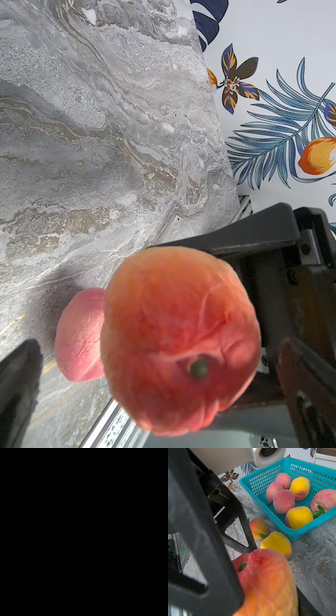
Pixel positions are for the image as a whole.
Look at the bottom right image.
does the spot at (314, 571) sit further than 40 cm away from the lens
1. No
2. Yes
1
What is the depth value of the spot at (321, 542)?
1. 26.8 cm
2. 63.6 cm
3. 41.3 cm
4. 17.4 cm
1
If you measured straight from the spot at (301, 577) to the leaf at (263, 536) with a ruler, what would you get?
1. 3.6 cm
2. 13.9 cm
3. 8.8 cm
4. 5.6 cm
2
What's the camera depth reading for the leaf at (263, 536)?
1. 27.0 cm
2. 172.0 cm
3. 50.0 cm
4. 92.8 cm
1
